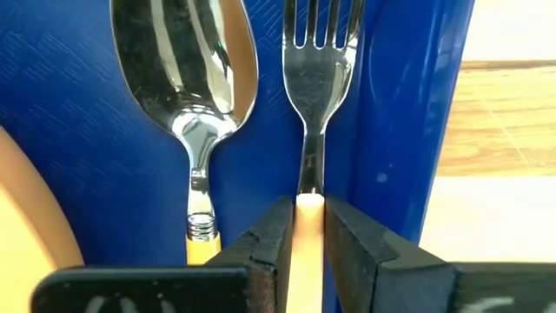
To face the spoon head-on, the hand should translate 1.6 inches left and 2.3 inches up.
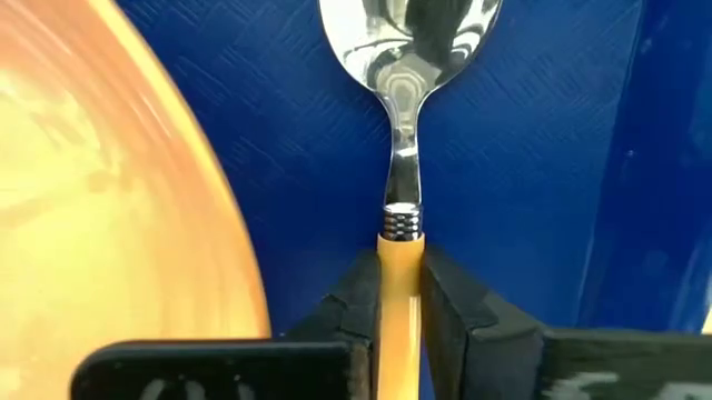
To face the spoon head-on, the hand should translate 0.0 inches right and 2.4 inches up.
